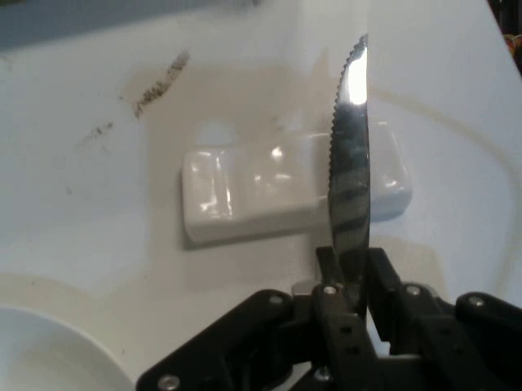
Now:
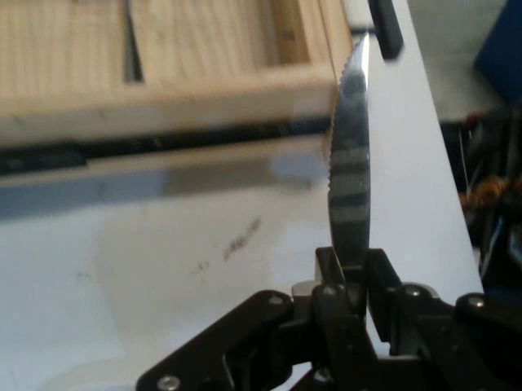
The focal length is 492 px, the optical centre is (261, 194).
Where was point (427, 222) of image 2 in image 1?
[441, 28]
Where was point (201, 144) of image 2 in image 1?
out of view
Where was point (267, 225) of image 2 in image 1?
[198, 61]
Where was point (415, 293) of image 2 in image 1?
on the gripper
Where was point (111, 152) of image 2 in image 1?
out of view
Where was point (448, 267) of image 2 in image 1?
[480, 86]
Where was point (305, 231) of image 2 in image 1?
[257, 63]
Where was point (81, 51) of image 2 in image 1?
out of view
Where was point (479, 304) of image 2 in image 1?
on the gripper
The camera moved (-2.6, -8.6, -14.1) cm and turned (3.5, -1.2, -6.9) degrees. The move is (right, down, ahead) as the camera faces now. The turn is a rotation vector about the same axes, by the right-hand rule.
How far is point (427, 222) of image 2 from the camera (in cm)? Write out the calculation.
Same point in image 1: (441, 28)
Lens distortion: small
With the camera's turn undone = (441, 28) rotated by (-3.5, 1.2, 6.9) degrees = (466, 83)
Disparity in y = 83 − 222 = -139 px
Pixels from centre = 83 − 194 = -111 px
Depth = (focal length × move down − pixels from centre × move ahead) / disparity = (492 × (-8.6) − (-111) × (-14.1)) / (-139) = (-4231.2 − 1565.1) / (-139) = -5796.3 / (-139) = 41.7 cm
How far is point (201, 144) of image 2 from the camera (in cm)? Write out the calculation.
Same point in image 1: out of view, so can't triangulate
Estimated depth ≈ 37.5 cm
